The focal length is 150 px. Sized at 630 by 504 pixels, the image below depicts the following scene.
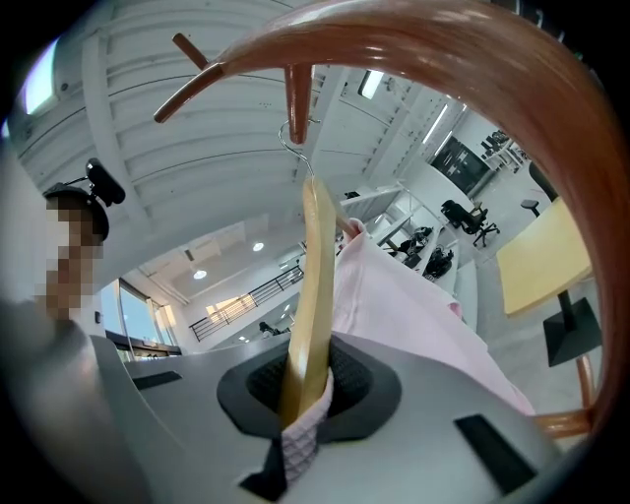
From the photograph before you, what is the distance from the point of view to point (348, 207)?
1.27m

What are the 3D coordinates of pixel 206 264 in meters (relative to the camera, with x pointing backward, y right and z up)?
(-5.448, -4.560, -0.421)

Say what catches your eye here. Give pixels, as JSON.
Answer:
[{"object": "hook", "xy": [294, 137]}, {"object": "peg", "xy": [298, 99]}]

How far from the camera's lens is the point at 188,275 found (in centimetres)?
484.3

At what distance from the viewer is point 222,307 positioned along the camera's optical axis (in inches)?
220.75

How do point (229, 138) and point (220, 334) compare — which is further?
point (220, 334)

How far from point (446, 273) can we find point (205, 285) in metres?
7.57

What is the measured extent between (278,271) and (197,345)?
480.3 centimetres

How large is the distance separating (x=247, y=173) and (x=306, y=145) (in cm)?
77.7

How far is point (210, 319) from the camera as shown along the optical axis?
5.18 meters

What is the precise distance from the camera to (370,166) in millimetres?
2823

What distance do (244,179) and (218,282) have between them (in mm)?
5824

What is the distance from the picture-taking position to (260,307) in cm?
609.0

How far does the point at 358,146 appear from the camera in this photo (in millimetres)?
2176

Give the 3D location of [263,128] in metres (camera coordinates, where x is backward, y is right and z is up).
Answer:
(-1.146, -0.500, 1.210)

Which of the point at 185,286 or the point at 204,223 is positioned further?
the point at 185,286

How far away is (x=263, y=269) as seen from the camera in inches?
274.50

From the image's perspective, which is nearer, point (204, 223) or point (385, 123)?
point (204, 223)
